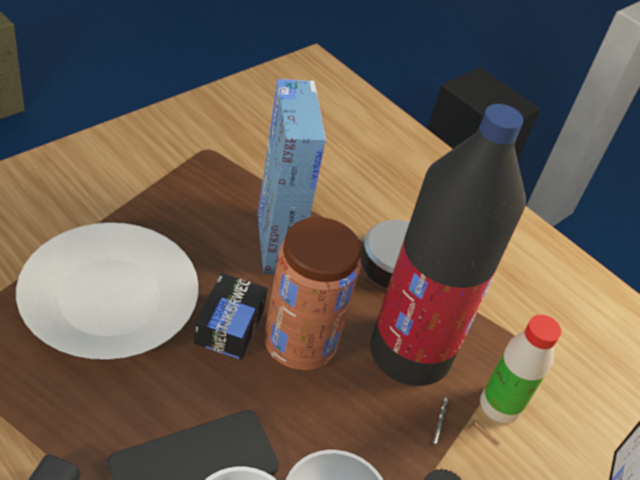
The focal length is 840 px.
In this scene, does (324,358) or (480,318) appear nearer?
(324,358)

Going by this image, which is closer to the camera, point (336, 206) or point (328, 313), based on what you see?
point (328, 313)

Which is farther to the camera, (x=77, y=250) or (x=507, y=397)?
(x=77, y=250)

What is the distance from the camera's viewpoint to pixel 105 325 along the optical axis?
829 mm

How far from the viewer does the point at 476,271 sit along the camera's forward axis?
2.357 ft

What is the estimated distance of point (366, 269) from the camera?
926 millimetres

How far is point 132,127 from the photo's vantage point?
41.24 inches

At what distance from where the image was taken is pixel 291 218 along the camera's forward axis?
85.3 cm

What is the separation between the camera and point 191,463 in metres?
0.738

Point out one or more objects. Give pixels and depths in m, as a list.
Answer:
- bottle (451, 252): 0.703 m
- box (289, 165): 0.799 m

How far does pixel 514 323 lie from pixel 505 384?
5.66 inches

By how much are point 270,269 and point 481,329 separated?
0.781 ft

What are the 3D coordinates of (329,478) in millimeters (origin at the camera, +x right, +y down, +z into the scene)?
(9, 214, 750)

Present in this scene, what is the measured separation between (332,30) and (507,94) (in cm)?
89.1

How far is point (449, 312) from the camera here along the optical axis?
0.757m

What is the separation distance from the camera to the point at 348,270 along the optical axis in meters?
0.737

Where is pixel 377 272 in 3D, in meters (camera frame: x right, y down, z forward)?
(0.063, 0.035, 0.912)

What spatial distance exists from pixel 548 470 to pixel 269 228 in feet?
1.197
